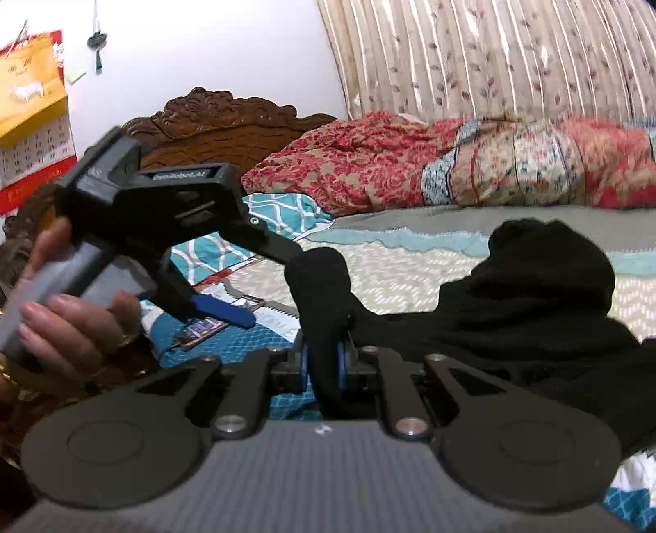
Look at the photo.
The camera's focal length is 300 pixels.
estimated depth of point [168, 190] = 154 mm
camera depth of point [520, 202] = 586 mm
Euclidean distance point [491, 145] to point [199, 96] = 1050 mm
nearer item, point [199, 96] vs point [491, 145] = Point [491, 145]
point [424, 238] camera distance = 586 mm
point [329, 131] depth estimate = 1159 mm
